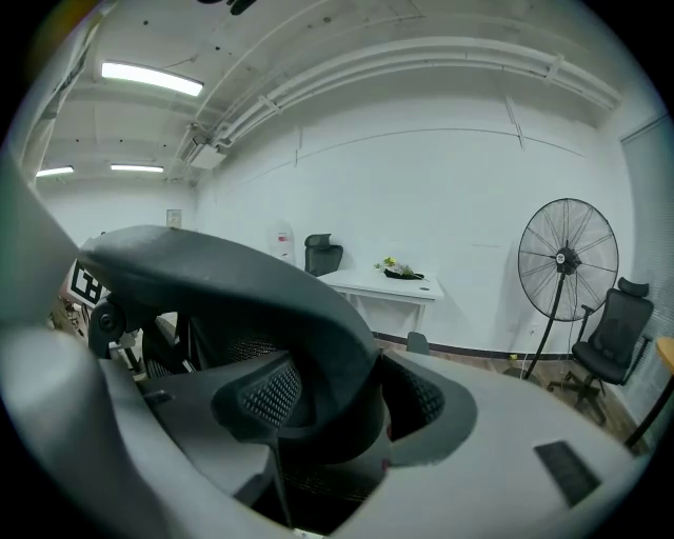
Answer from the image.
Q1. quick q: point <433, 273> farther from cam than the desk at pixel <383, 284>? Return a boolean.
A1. true

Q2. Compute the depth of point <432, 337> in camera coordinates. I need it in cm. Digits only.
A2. 157

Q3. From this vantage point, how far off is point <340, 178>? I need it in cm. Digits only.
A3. 180

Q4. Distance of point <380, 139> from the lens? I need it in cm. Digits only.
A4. 152

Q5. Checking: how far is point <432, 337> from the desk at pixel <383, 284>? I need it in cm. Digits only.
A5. 99

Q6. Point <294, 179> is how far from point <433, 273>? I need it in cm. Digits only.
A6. 216

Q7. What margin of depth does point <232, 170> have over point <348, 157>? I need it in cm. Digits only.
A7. 123

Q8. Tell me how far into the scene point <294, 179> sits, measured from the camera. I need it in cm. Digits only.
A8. 214

